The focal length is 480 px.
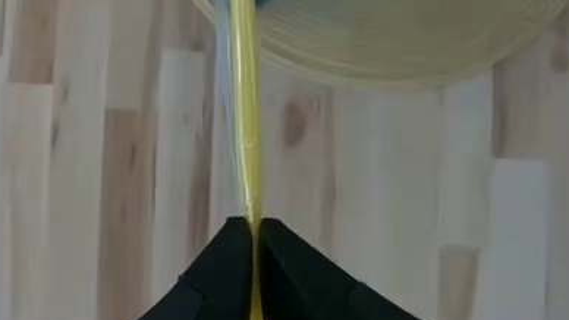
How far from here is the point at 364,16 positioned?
0.395 m

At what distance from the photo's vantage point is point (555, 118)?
0.408 meters

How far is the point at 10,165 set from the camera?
36.1 cm

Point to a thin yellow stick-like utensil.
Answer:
(242,71)

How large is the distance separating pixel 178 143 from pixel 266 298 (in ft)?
0.977

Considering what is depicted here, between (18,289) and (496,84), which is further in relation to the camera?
(496,84)

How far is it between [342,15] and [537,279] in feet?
0.851

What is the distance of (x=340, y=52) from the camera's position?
392 mm

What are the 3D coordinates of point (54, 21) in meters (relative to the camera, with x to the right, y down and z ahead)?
(-0.189, -0.115, 0.369)

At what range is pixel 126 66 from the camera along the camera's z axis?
0.374m

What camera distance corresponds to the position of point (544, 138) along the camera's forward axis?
0.407m

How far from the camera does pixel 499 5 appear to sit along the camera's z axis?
407 millimetres

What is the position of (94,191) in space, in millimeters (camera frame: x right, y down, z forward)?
(-154, 26, 367)

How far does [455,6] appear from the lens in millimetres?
403

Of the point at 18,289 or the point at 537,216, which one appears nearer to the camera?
the point at 18,289

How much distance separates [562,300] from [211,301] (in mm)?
415

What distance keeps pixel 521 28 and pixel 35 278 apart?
440 millimetres
